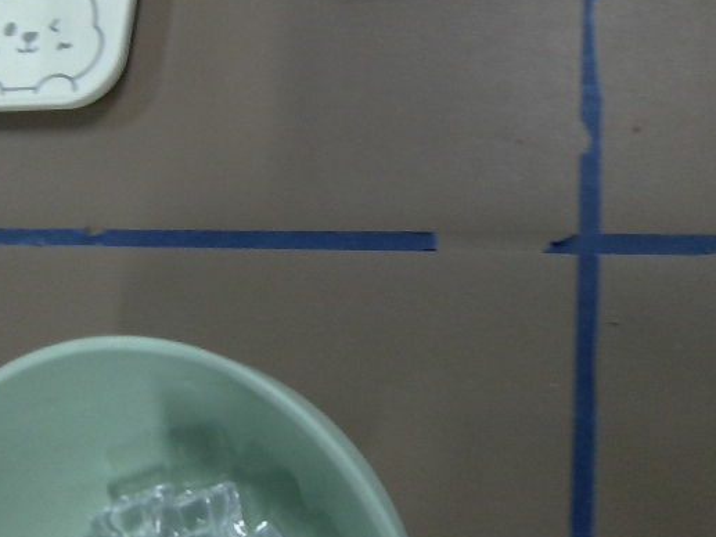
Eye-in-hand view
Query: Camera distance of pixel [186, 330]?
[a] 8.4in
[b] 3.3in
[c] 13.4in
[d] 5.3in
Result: c
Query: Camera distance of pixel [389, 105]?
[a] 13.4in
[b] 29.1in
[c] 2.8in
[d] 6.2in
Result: a
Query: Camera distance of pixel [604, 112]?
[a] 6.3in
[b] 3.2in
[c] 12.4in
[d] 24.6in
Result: c
